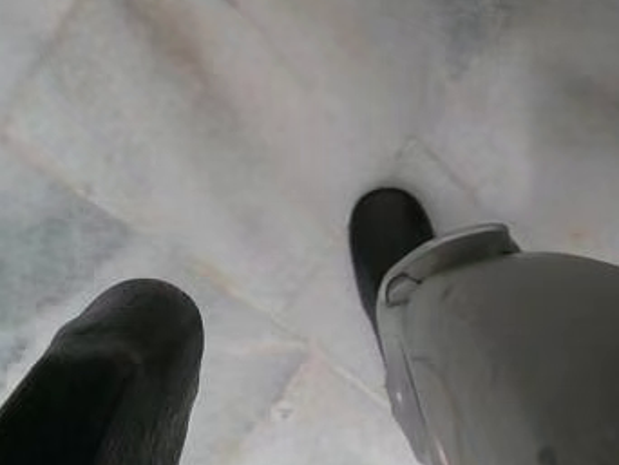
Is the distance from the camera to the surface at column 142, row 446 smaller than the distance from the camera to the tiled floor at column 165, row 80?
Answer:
Yes.
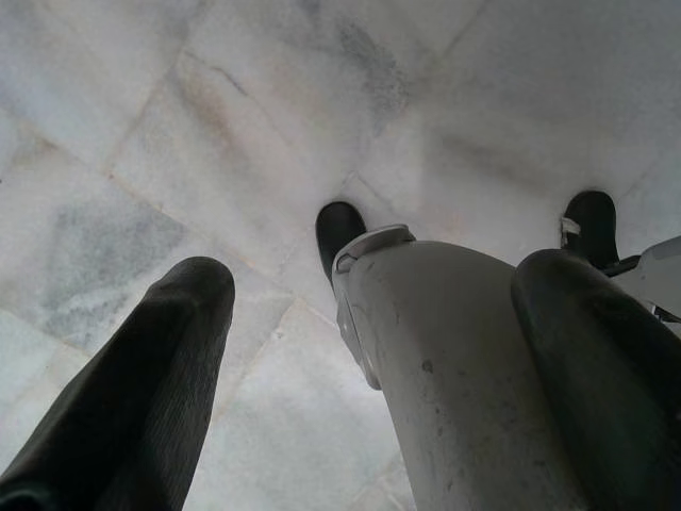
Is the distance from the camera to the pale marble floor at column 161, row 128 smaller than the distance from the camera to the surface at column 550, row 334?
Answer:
No.
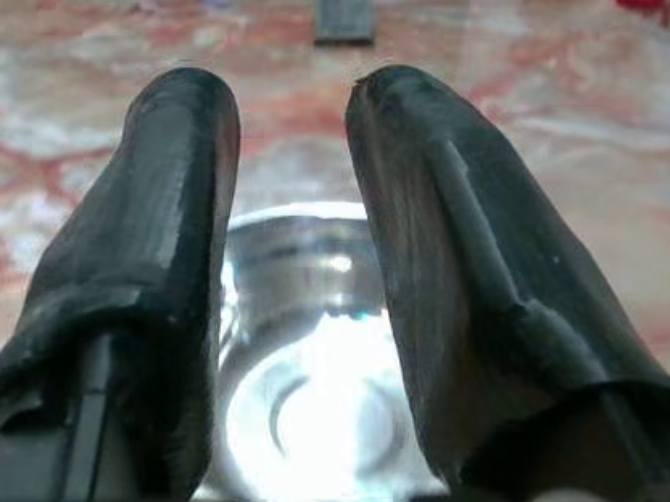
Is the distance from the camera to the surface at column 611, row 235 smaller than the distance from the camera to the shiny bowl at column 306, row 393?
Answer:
No.
